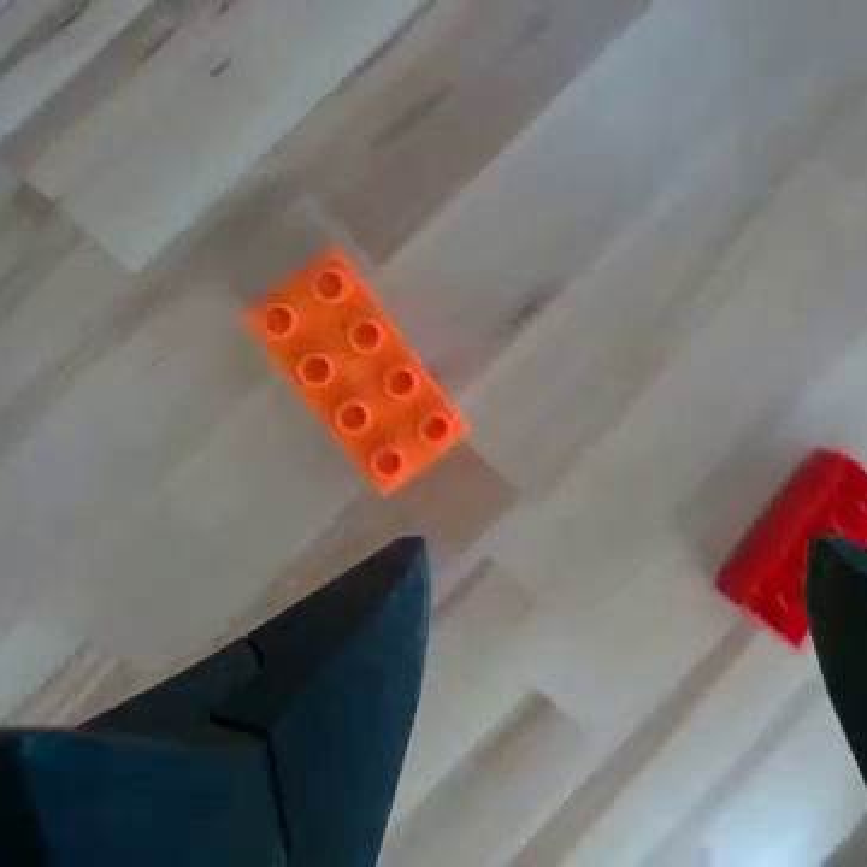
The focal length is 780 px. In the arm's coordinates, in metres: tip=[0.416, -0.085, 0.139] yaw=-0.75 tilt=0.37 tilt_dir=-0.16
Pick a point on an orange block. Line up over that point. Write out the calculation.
Orange block: at (321, 323)
Where the gripper would land: (457, 440)
Offset right in the image ≈ -0.036 m
Offset up in the image ≈ 0.034 m
Image right, in the arm's axes = (cos(yaw), sin(yaw)) = (cos(-0.75), sin(-0.75)) = (0.732, -0.682)
Image up, in the arm's axes = (-sin(yaw), cos(yaw)) = (0.682, 0.732)
Move = offset right × image right + offset up × image up = -0.036 × (0.732, -0.682) + 0.034 × (0.682, 0.732) = (-0.003, 0.049) m
Goal = tip + move = (0.416, -0.085) + (-0.003, 0.049) = (0.413, -0.036) m
Distance to move = √((-0.003)² + 0.049²) = 0.049 m
Lined up already (within 0.02 m)? 0.049 ≥ 0.02, so no
